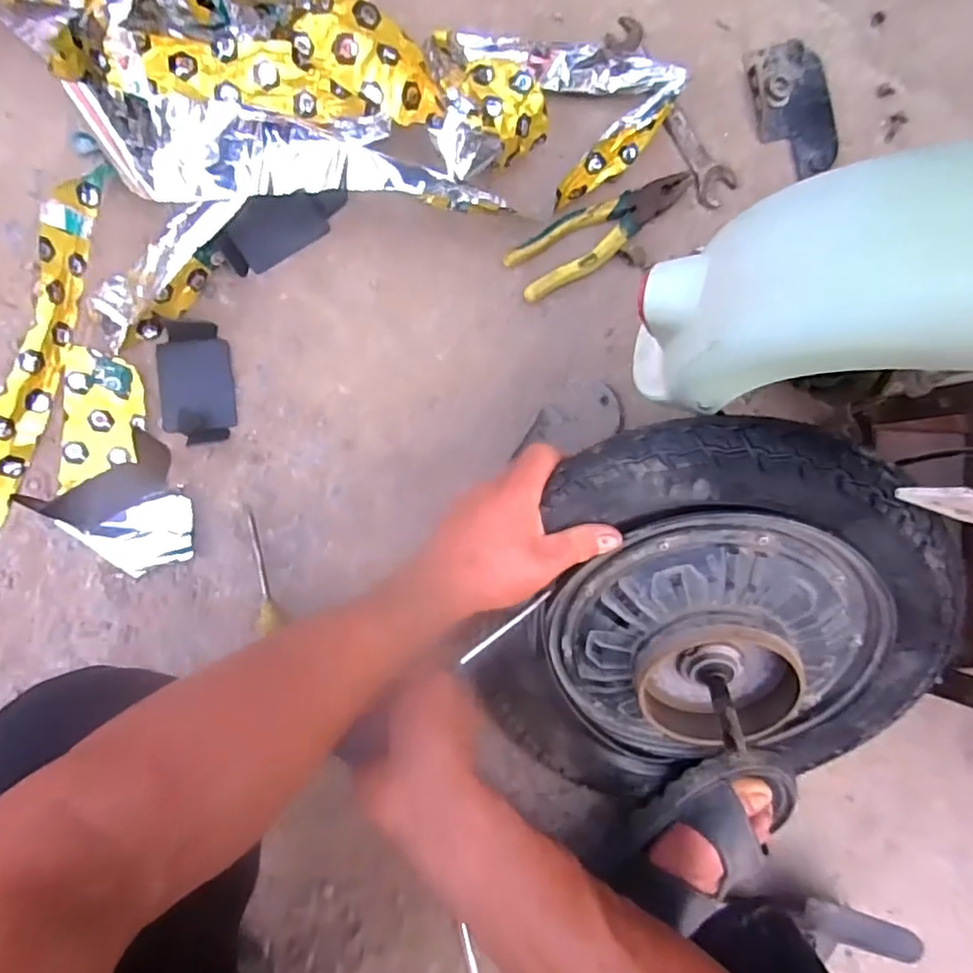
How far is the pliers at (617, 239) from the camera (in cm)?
59.8
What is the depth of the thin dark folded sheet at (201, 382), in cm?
54.5
